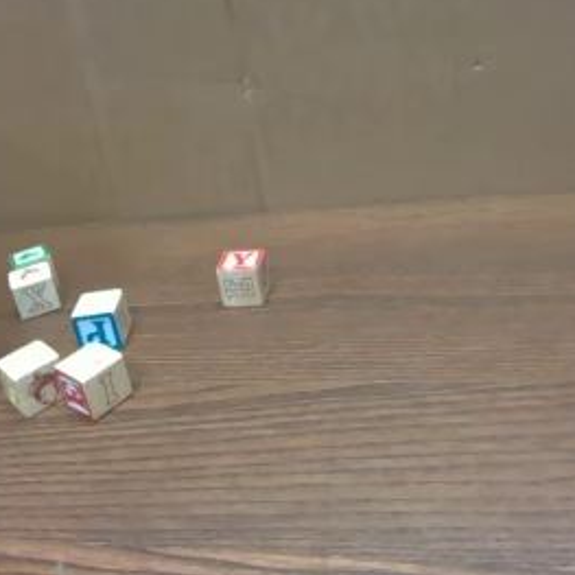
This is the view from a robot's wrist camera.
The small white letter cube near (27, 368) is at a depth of 42 centimeters.
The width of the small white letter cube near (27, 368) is 3 centimeters.
